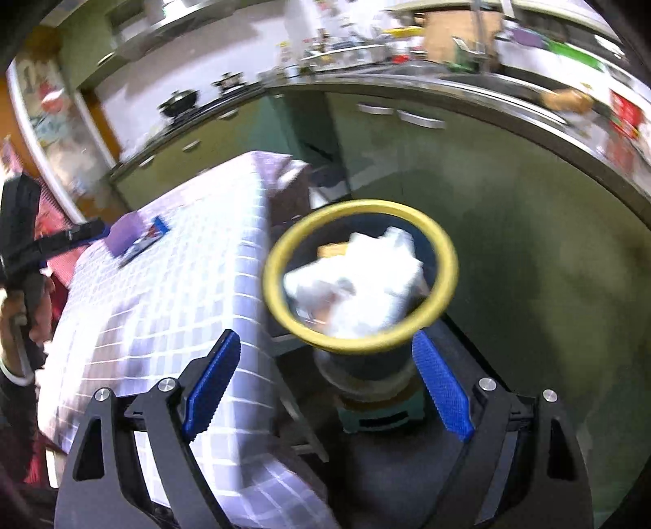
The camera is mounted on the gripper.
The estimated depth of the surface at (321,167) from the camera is 130 cm.
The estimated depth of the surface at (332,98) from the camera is 74 cm.
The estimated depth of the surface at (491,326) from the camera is 56 cm.
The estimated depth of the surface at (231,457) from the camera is 14 cm.
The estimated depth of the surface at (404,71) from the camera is 69 cm.
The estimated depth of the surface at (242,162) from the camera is 45 cm.
